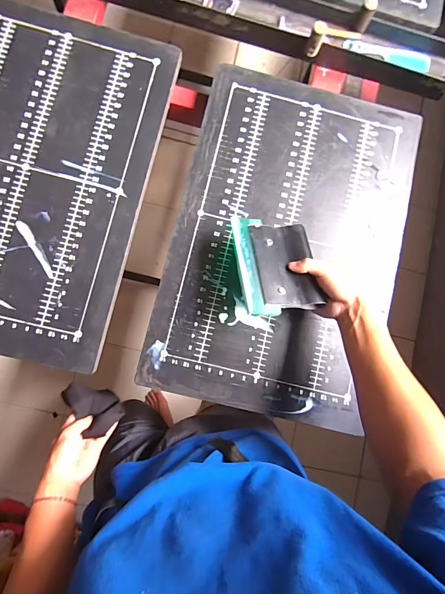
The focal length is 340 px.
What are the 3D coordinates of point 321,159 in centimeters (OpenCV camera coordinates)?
(18.3, -25.4, 63.0)

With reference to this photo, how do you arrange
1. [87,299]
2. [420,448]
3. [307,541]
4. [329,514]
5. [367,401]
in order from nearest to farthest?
[307,541]
[329,514]
[420,448]
[367,401]
[87,299]

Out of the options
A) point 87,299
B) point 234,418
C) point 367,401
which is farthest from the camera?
point 234,418

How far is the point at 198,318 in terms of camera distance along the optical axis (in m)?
0.578

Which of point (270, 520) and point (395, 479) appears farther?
point (395, 479)

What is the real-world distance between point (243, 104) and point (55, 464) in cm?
68.0

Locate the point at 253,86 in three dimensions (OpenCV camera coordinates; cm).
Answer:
(5.7, -39.3, 63.6)

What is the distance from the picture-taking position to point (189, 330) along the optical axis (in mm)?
575

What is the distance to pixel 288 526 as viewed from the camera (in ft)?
1.053

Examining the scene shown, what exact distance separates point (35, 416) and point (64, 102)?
1359 mm

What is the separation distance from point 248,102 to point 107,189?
0.305m

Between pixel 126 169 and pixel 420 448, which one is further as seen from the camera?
pixel 126 169

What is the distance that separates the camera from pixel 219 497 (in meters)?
0.386

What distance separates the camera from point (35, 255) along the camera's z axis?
0.562m

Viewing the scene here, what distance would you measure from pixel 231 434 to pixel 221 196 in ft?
1.333

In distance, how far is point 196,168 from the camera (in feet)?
1.997

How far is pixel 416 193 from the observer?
198.1 centimetres

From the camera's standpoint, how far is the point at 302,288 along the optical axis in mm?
522

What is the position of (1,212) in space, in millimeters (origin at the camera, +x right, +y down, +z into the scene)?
(-366, -140, 565)

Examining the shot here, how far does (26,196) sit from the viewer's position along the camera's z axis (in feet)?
1.889

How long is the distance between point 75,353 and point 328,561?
445mm

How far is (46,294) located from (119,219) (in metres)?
0.171

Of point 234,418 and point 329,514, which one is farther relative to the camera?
point 234,418
